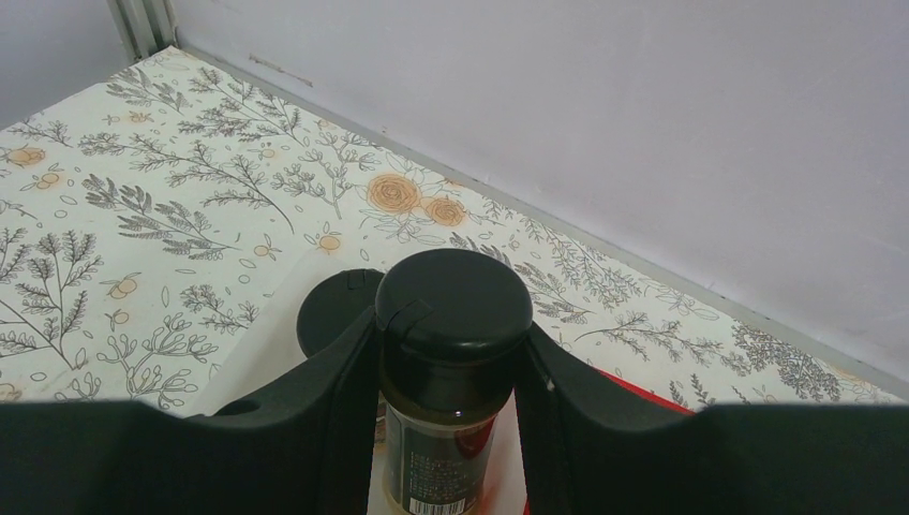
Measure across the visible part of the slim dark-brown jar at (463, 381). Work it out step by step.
Real size ≈ 3.6 cm
Opposite edges: (380, 381), (513, 381)
Size in pixels = 513 - 380 = 133 px
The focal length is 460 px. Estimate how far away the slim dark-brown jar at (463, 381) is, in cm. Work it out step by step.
Distance from the camera = focal length * real size / size in pixels = 460 * 3.6 / 133 = 12.5 cm
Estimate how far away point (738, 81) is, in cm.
25.7
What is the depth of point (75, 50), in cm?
35.6
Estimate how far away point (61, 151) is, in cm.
30.0
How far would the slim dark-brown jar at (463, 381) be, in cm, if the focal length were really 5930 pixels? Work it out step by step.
Distance from the camera = focal length * real size / size in pixels = 5930 * 3.6 / 133 = 160.5 cm
